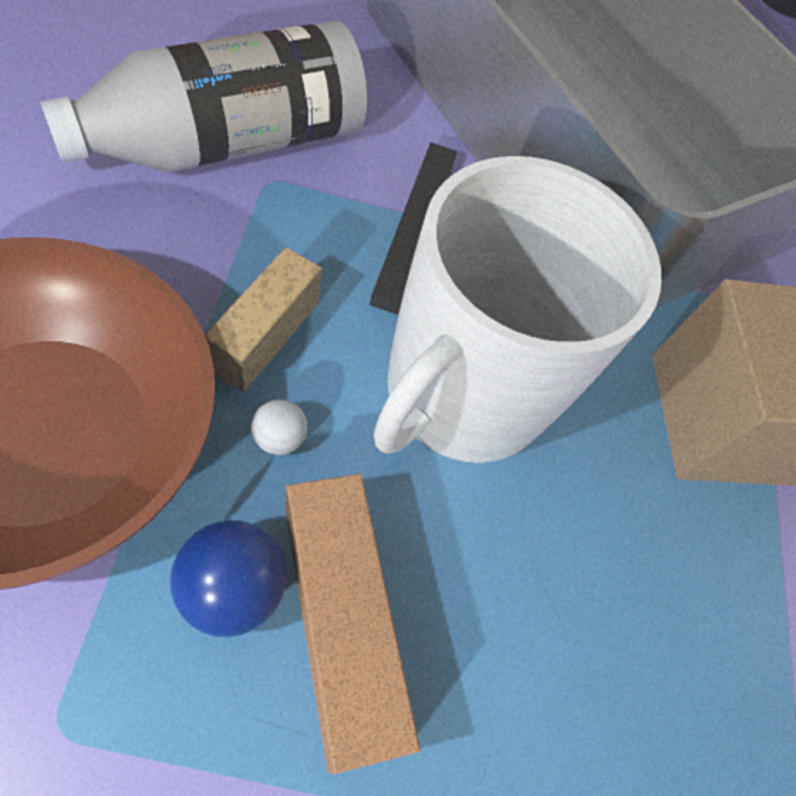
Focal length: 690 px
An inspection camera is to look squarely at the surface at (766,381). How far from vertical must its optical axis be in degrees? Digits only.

0

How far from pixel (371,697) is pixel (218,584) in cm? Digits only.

7

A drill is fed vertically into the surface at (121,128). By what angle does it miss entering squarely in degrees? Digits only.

64

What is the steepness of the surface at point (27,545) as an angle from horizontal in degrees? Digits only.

38

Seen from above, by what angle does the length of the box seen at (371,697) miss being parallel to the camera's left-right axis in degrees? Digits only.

77

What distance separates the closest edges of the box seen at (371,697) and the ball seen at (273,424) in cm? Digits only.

2

